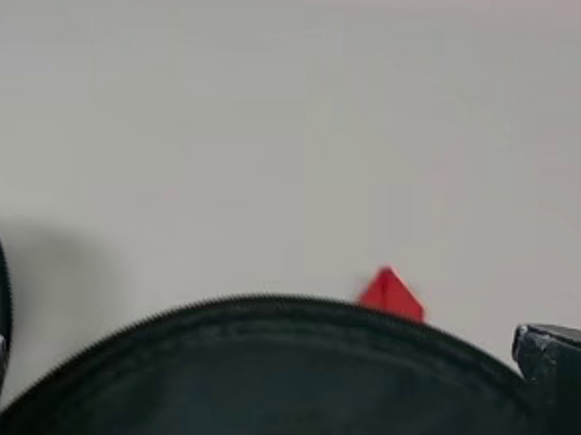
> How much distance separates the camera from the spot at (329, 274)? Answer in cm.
24.2 cm.
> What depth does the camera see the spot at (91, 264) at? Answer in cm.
24.4 cm.
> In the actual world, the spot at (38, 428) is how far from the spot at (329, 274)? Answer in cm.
10.0 cm.
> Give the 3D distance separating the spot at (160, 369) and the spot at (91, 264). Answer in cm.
6.0 cm.
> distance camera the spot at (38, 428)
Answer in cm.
18.3 cm.
